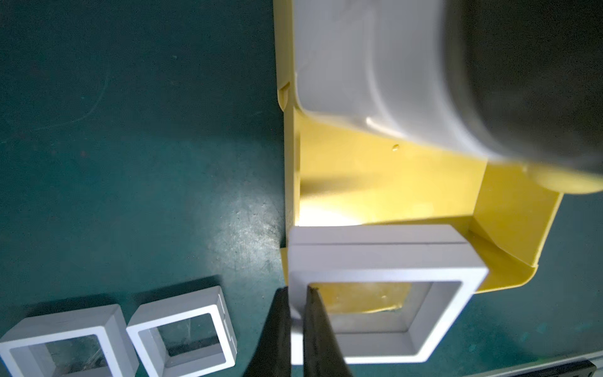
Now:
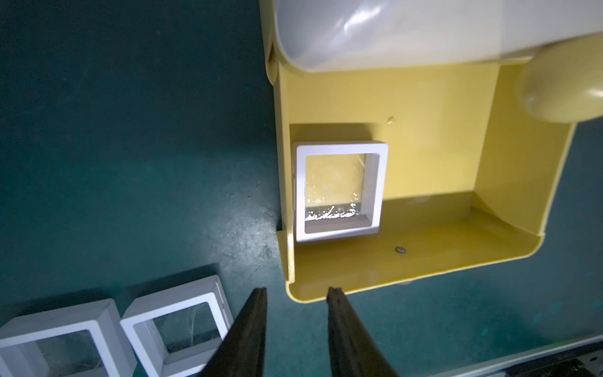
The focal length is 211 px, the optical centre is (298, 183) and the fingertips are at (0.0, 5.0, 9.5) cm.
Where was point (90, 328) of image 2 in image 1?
[97, 333]
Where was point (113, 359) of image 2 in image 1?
[117, 361]
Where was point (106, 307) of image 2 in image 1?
[112, 312]
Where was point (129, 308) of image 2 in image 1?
[135, 315]
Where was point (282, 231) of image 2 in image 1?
[285, 247]
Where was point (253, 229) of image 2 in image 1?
[257, 245]
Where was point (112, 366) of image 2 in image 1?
[116, 367]
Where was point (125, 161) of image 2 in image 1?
[135, 176]
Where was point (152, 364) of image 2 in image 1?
[154, 367]
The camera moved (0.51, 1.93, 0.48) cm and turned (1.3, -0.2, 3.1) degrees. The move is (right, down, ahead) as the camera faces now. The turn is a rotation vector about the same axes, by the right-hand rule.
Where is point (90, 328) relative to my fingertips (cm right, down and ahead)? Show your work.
In image 1: (97, 333)
Lens distortion: small
Without the rotation = (97, 333) rotated by (-1.3, 0.2, -3.1) degrees = (104, 351)
Shift in y = 351 - 328 = 23 px
Pixels from centre = 351 - 183 = 168 px
Depth = (focal length * move down - pixels from centre * move ahead) / shift = (211 * 1.93 - 168 * 0.48) / 23 = (407.23 - 80.64) / 23 = 326.59 / 23 = 14.2 cm
Right of the camera ~ -14.1 cm
Down from the camera ~ 9.2 cm
Offset = (right, down, depth) - fingertips = (-14.1, 9.2, 14.2) - (0.0, 5.0, 9.5) = (-14.1, 4.2, 4.7) cm
Is that point where the fingertips would close? no
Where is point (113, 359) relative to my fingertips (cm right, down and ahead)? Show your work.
In image 1: (117, 361)
Lens distortion: small
Without the rotation = (117, 361) rotated by (-1.3, 0.2, -3.1) degrees = (125, 379)
Shift in y = 379 - 359 = 20 px
Pixels from centre = 379 - 183 = 196 px
Depth = (focal length * move down - pixels from centre * move ahead) / shift = (211 * 1.93 - 196 * 0.48) / 20 = (407.23 - 94.08) / 20 = 313.15 / 20 = 15.7 cm
Right of the camera ~ -13.8 cm
Down from the camera ~ 12.3 cm
Offset = (right, down, depth) - fingertips = (-13.8, 12.3, 15.7) - (0.0, 5.0, 9.5) = (-13.8, 7.3, 6.2) cm
Is that point where the fingertips would close? no
